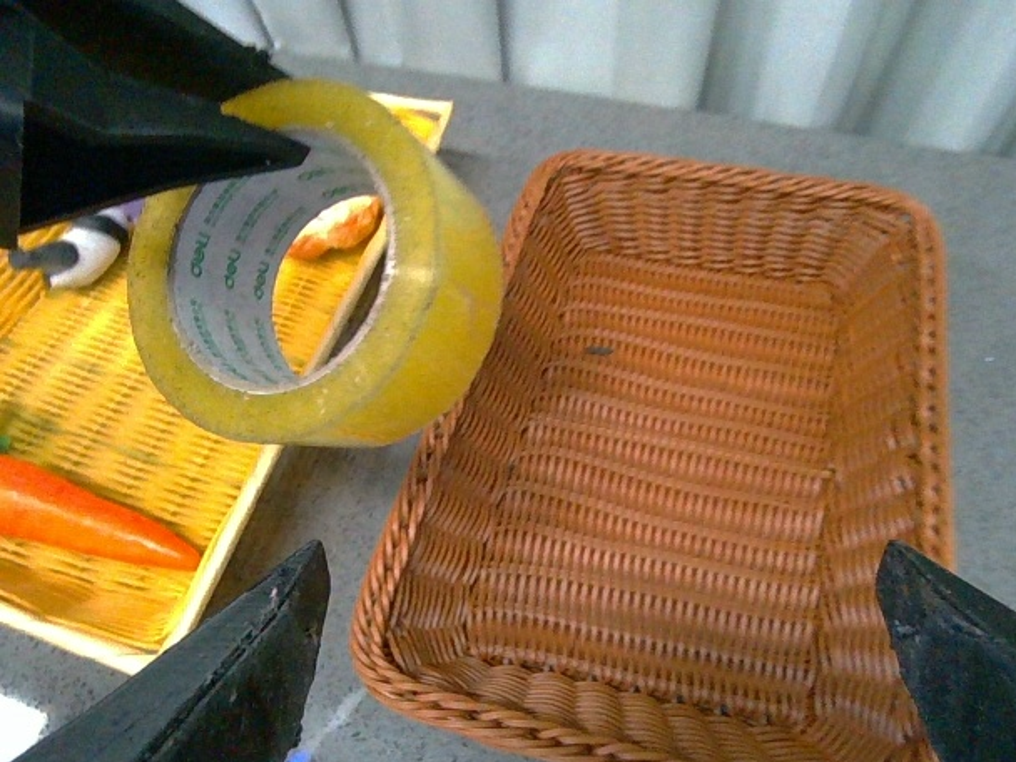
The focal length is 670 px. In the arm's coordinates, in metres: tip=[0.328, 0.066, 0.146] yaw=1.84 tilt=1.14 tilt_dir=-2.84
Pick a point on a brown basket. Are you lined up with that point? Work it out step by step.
Brown basket: at (619, 584)
Where the gripper would land if lowered straight down: (584, 746)
Gap right in the picture ~ 0.020 m
Gap up in the picture ~ 0.081 m
Picture right, in the arm's axes = (cos(yaw), sin(yaw)) = (cos(1.84), sin(1.84)) = (-0.266, 0.964)
Picture up, in the arm's axes = (-sin(yaw), cos(yaw)) = (-0.964, -0.266)
Move = gap right * picture right + gap up * picture up = 0.020 * (-0.266, 0.964) + 0.081 * (-0.964, -0.266) = (-0.083, -0.002) m
Target = tip + move = (0.328, 0.066) + (-0.083, -0.002) = (0.245, 0.064) m
Distance to move = sqrt((-0.083)**2 + (-0.002)**2) = 0.083 m
Lined up (within 0.02 m)? 0.083 >= 0.02, so no
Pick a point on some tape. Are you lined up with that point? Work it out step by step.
Tape: at (209, 243)
Where the gripper would land if lowered straight down: (584, 746)
Gap right in the picture ~ -0.120 m
Gap up in the picture ~ 0.130 m
Picture right, in the arm's axes = (cos(yaw), sin(yaw)) = (cos(1.84), sin(1.84)) = (-0.266, 0.964)
Picture up, in the arm's axes = (-sin(yaw), cos(yaw)) = (-0.964, -0.266)
Move = gap right * picture right + gap up * picture up = -0.120 * (-0.266, 0.964) + 0.130 * (-0.964, -0.266) = (-0.093, -0.150) m
Target = tip + move = (0.328, 0.066) + (-0.093, -0.150) = (0.235, -0.084) m
Distance to move = sqrt((-0.093)**2 + (-0.150)**2) = 0.176 m
Lined up (within 0.02 m)? 0.176 >= 0.02, so no
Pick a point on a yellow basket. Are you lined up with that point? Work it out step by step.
Yellow basket: at (84, 413)
Where the gripper would land if lowered straight down: (584, 746)
Gap right in the picture ~ -0.303 m
Gap up in the picture ~ 0.191 m
Picture right, in the arm's axes = (cos(yaw), sin(yaw)) = (cos(1.84), sin(1.84)) = (-0.266, 0.964)
Picture up, in the arm's axes = (-sin(yaw), cos(yaw)) = (-0.964, -0.266)
Move = gap right * picture right + gap up * picture up = -0.303 * (-0.266, 0.964) + 0.191 * (-0.964, -0.266) = (-0.104, -0.343) m
Target = tip + move = (0.328, 0.066) + (-0.104, -0.343) = (0.224, -0.277) m
Distance to move = sqrt((-0.104)**2 + (-0.343)**2) = 0.358 m
Lined up (within 0.02 m)? 0.358 >= 0.02, so no
